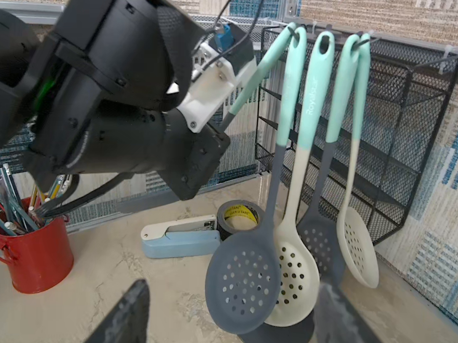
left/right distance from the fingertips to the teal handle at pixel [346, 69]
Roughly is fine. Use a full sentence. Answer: The sideways correction needed to align the end effector with the teal handle at pixel [346, 69] is 0.11 meters right.
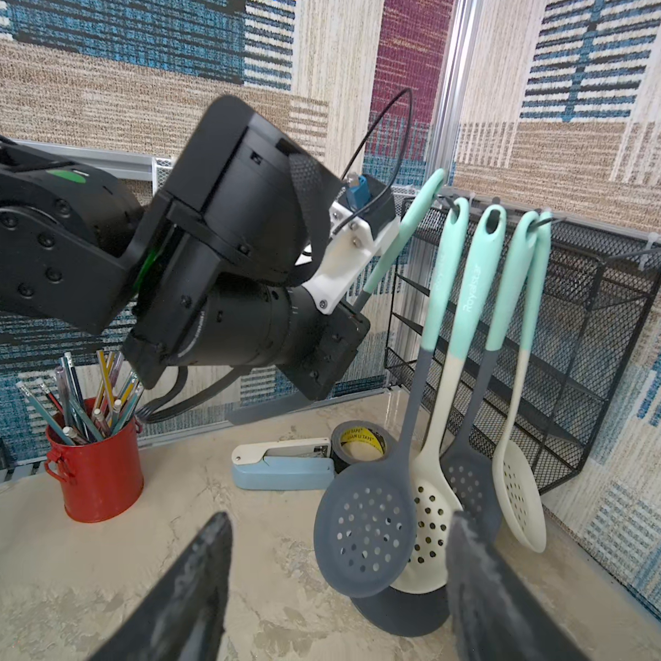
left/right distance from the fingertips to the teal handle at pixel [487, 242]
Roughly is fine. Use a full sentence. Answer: The sideways correction needed to align the end effector with the teal handle at pixel [487, 242] is 0.10 meters right.
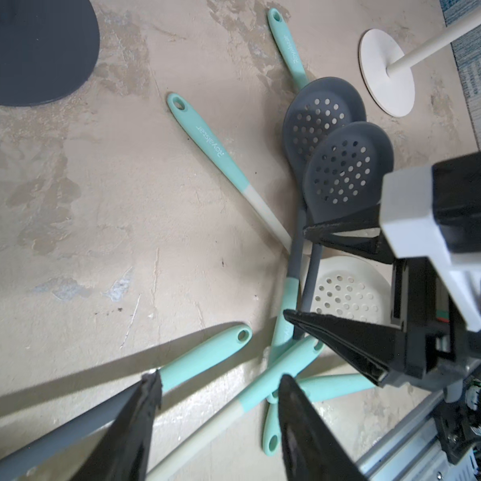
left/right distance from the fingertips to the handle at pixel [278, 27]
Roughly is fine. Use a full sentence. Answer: The sideways correction needed to align the end effector with the handle at pixel [278, 27] is 0.07 meters right.
